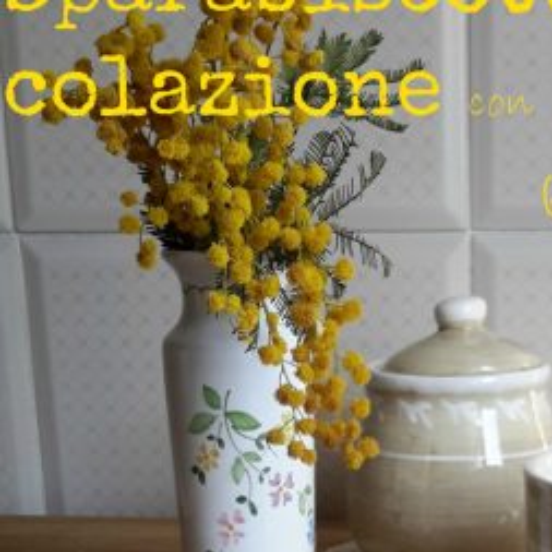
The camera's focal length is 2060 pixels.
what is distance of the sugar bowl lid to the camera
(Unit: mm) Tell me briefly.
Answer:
Roughly 800 mm.
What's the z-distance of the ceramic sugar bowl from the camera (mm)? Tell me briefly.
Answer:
Around 792 mm.
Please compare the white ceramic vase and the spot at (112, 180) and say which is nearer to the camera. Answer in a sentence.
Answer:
The closer one is the white ceramic vase.
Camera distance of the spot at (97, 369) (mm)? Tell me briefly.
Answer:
Approximately 946 mm.
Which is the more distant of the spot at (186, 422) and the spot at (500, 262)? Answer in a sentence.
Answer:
The spot at (500, 262) is deeper.
